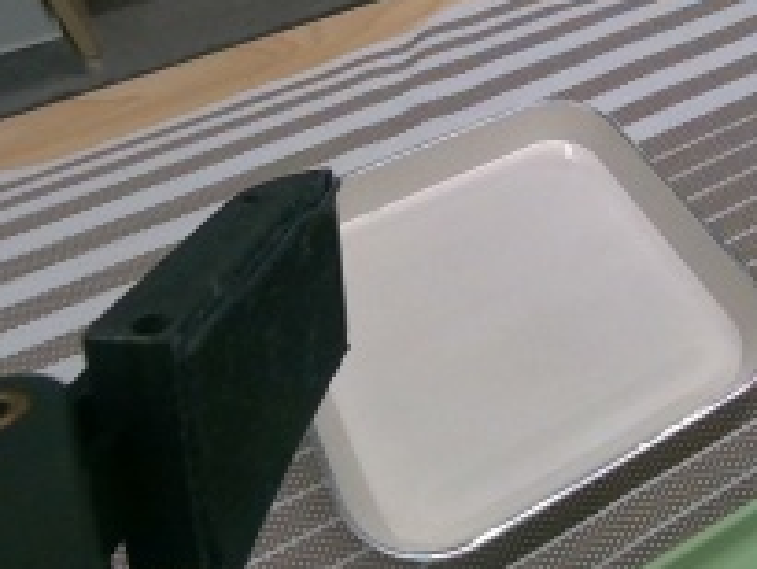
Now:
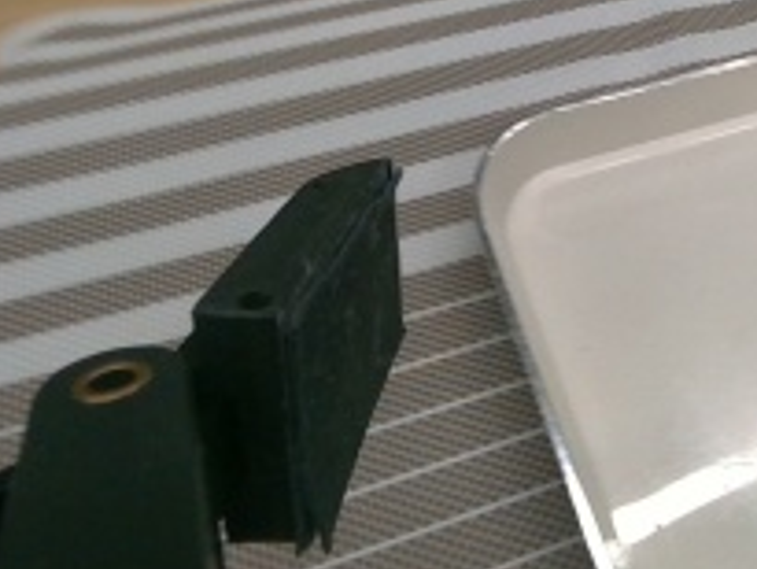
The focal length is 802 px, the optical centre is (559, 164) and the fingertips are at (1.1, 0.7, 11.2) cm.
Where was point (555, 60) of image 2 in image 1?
[329, 155]
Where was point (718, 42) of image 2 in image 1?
[453, 121]
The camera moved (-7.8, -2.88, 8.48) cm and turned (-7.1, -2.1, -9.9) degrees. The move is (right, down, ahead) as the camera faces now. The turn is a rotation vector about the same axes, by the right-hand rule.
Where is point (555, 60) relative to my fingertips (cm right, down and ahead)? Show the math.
Same point in image 1: (329, 155)
Lens distortion: small
Without the rotation = (329, 155) rotated by (7.1, 2.1, 9.9) degrees = (371, 19)
Disparity in x = 371 - 555 = -184 px
Pixels from centre = 371 - 559 = -188 px
Depth = (focal length · move right - pixels from centre · move ahead) / disparity = (802 · (-7.8) - (-188) · 8.48) / (-184) = (-6255.6 - (-1594.24)) / (-184) = -4661.36 / (-184) = 25.3 cm
Right of the camera = (x - centre x) · depth / focal length = (555 - 559) · 25.3 / 802 = -0.1 cm
Down from the camera = (y - centre y) · depth / focal length = (60 - 164) · 25.3 / 802 = -3.3 cm
Offset = (right, down, depth) - fingertips = (-0.1, -3.3, 25.3) - (1.1, 0.7, 11.2) = (-1.2, -4.0, 14.1) cm
Between the fingers? no
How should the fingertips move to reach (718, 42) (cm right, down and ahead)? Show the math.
Same point in image 1: (453, 121)
Lens distortion: small
Without the rotation = (453, 121) rotated by (7.1, 2.1, 9.9) degrees = (499, 6)
Disparity in x = 499 - 718 = -219 px
Pixels from centre = 499 - 559 = -60 px
Depth = (focal length · move right - pixels from centre · move ahead) / disparity = (802 · (-7.8) - (-60) · 8.48) / (-219) = (-6255.6 - (-508.8)) / (-219) = -5746.8 / (-219) = 26.2 cm
Right of the camera = (x - centre x) · depth / focal length = (718 - 559) · 26.2 / 802 = 5.2 cm
Down from the camera = (y - centre y) · depth / focal length = (42 - 164) · 26.2 / 802 = -4.0 cm
Offset = (right, down, depth) - fingertips = (5.2, -4.0, 26.2) - (1.1, 0.7, 11.2) = (4.1, -4.7, 15.0) cm
Between the fingers? no
